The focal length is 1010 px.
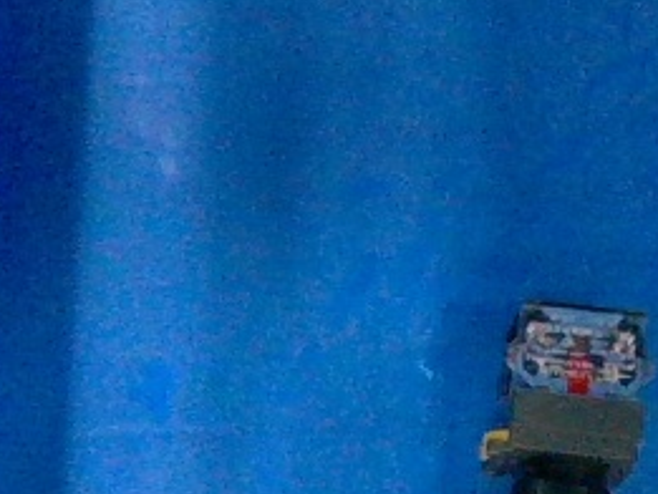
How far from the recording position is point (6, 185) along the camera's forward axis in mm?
320

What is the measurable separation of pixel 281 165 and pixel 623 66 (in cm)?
11.6

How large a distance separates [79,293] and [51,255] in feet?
0.050

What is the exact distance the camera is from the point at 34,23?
1.140 ft

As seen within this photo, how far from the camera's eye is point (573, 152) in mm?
316

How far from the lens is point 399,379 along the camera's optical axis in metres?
0.287

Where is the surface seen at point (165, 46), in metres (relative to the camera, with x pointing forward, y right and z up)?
(0.348, -0.053, 0.065)

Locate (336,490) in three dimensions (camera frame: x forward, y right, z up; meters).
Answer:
(0.273, 0.002, -0.067)

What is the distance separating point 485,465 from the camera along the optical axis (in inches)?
10.52

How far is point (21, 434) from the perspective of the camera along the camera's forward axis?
0.948ft

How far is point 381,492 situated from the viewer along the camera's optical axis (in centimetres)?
27.1

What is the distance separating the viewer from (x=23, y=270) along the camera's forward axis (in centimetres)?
31.2

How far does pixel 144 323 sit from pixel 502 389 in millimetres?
107

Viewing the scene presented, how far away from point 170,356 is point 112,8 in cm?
12.8

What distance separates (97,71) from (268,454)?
0.143 m

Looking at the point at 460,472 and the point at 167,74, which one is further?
the point at 167,74

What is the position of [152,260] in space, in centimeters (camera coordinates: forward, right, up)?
(31.3, -5.3, -0.5)

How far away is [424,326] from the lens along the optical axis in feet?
0.964

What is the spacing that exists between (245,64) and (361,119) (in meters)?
0.044
